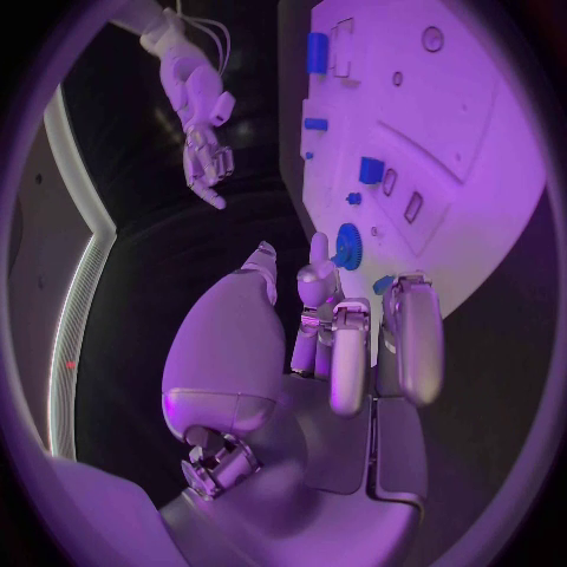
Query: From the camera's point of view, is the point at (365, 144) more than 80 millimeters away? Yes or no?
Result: Yes.
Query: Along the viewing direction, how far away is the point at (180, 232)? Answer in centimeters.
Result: 83.8
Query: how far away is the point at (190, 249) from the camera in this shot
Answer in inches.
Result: 29.8
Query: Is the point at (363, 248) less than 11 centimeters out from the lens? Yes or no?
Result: No.
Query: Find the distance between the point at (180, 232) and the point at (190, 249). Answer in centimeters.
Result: 19.6
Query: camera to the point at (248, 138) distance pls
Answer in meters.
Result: 1.060
